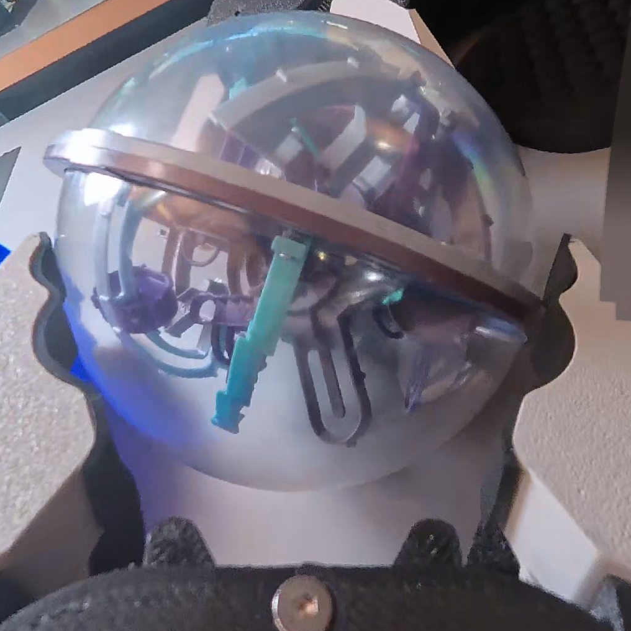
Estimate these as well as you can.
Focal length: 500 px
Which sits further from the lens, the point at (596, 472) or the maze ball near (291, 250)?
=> the maze ball near (291, 250)
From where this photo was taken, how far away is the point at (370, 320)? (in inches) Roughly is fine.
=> 4 inches
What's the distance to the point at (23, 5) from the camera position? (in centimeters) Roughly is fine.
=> 71 centimeters
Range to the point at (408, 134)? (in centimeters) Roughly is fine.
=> 12 centimeters
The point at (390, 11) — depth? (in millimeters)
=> 200 millimeters
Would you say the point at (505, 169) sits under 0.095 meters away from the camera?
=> no
